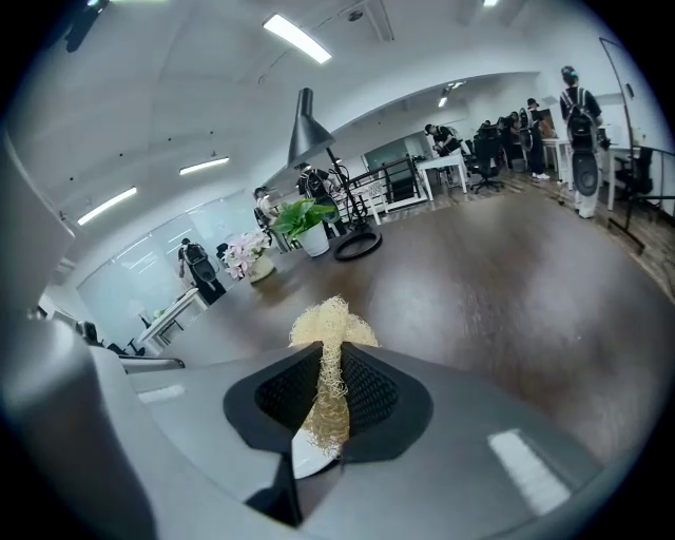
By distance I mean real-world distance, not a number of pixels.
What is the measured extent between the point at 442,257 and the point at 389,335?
165mm

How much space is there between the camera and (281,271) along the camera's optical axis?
563mm

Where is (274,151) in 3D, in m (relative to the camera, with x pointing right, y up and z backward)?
(-1.553, 2.947, -3.414)

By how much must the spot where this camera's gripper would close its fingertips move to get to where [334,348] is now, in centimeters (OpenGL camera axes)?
(0.6, -0.2, 0.5)

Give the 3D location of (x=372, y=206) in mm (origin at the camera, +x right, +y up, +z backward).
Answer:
(652, 1068, -2675)

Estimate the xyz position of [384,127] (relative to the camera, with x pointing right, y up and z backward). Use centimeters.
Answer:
(116.1, 333.7, -300.9)

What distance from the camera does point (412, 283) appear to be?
22.6 centimetres

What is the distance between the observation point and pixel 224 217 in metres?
3.860

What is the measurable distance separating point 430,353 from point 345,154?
15.350 ft

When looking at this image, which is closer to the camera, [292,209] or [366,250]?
[366,250]

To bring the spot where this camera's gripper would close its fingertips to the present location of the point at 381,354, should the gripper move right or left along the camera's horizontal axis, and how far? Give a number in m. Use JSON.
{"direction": "right", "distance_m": 0.033}

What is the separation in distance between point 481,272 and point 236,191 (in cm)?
563.6

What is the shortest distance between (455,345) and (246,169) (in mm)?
5522

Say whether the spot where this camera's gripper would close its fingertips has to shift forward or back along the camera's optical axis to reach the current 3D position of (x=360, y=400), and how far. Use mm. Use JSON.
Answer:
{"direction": "back", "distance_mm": 26}

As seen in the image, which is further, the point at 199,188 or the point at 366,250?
the point at 199,188

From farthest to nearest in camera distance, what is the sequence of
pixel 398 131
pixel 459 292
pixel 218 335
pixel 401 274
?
pixel 398 131
pixel 218 335
pixel 401 274
pixel 459 292

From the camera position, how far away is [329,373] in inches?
3.95

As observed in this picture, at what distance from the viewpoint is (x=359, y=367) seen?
83mm

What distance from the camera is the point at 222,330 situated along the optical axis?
37.3 cm

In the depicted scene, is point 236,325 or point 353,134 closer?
point 236,325

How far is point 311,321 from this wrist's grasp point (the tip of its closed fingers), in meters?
0.023

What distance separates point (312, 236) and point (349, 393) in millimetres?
450

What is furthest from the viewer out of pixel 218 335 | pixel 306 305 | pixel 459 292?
pixel 218 335

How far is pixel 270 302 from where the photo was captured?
390mm

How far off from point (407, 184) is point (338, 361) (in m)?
4.055

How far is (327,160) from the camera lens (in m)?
3.814

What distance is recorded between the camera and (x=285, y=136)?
10.106 ft
